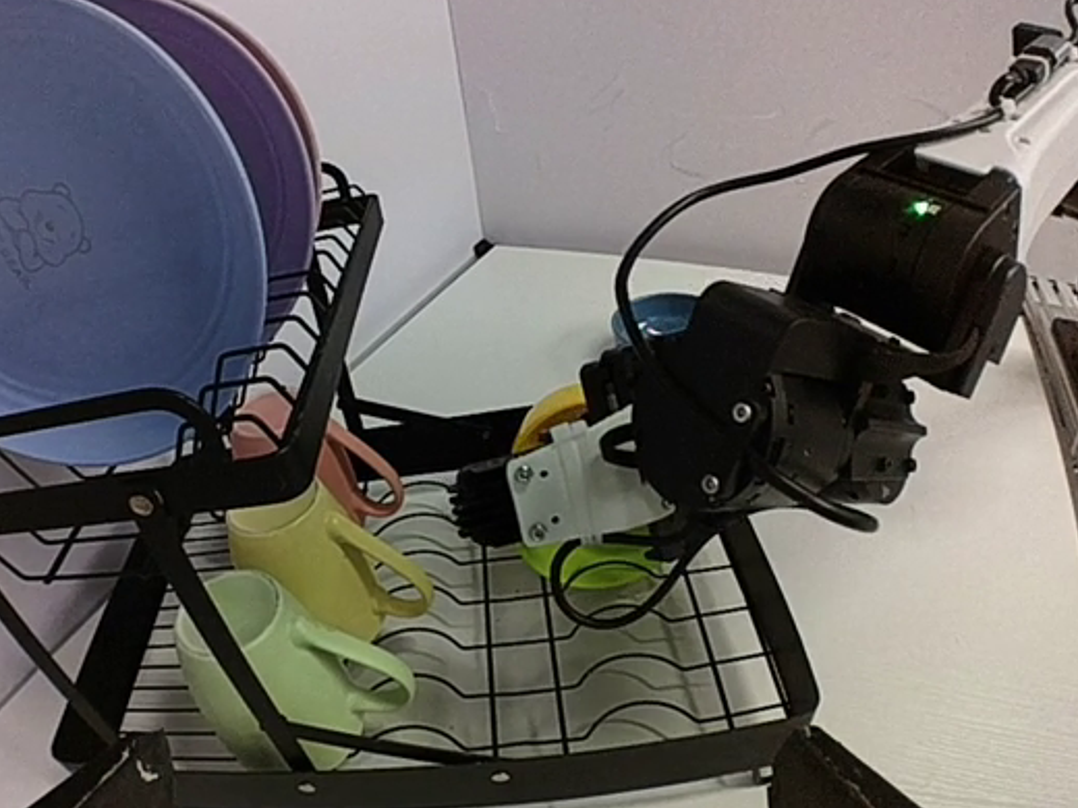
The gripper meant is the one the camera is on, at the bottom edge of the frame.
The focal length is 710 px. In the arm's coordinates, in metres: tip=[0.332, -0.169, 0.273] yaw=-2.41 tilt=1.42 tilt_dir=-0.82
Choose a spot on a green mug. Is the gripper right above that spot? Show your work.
Green mug: at (297, 655)
Spot straight below the gripper: below the image
Error right in the image ~ -0.111 m
Error up in the image ~ 0.153 m
Image right, in the arm's axes = (cos(yaw), sin(yaw)) = (cos(-2.41), sin(-2.41)) = (-0.744, -0.668)
Image up, in the arm's axes = (-sin(yaw), cos(yaw)) = (0.668, -0.744)
Move = error right * image right + error up * image up = -0.111 * (-0.744, -0.668) + 0.153 * (0.668, -0.744) = (0.185, -0.040) m
New position = tip + move = (0.332, -0.169) + (0.185, -0.040) = (0.517, -0.209) m
Length of the move = sqrt(0.185**2 + (-0.040)**2) = 0.189 m
Lined up (within 0.02 m)? 0.189 >= 0.02, so no
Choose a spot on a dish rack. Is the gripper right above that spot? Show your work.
Dish rack: at (537, 707)
Spot straight below the gripper: below the image
Error right in the image ~ -0.005 m
Error up in the image ~ 0.178 m
Image right, in the arm's axes = (cos(yaw), sin(yaw)) = (cos(-2.41), sin(-2.41)) = (-0.744, -0.668)
Image up, in the arm's axes = (-sin(yaw), cos(yaw)) = (0.668, -0.744)
Move = error right * image right + error up * image up = -0.005 * (-0.744, -0.668) + 0.178 * (0.668, -0.744) = (0.123, -0.129) m
New position = tip + move = (0.332, -0.169) + (0.123, -0.129) = (0.455, -0.298) m
Length of the move = sqrt(0.123**2 + (-0.129)**2) = 0.178 m
Lined up (within 0.02 m)? 0.178 >= 0.02, so no
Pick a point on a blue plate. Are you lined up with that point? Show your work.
Blue plate: at (48, 237)
Spot straight below the gripper: below the image
Error right in the image ~ -0.157 m
Error up in the image ~ 0.186 m
Image right, in the arm's axes = (cos(yaw), sin(yaw)) = (cos(-2.41), sin(-2.41)) = (-0.744, -0.668)
Image up, in the arm's axes = (-sin(yaw), cos(yaw)) = (0.668, -0.744)
Move = error right * image right + error up * image up = -0.157 * (-0.744, -0.668) + 0.186 * (0.668, -0.744) = (0.241, -0.034) m
New position = tip + move = (0.332, -0.169) + (0.241, -0.034) = (0.573, -0.203) m
Length of the move = sqrt(0.241**2 + (-0.034)**2) = 0.243 m
Lined up (within 0.02 m)? 0.243 >= 0.02, so no
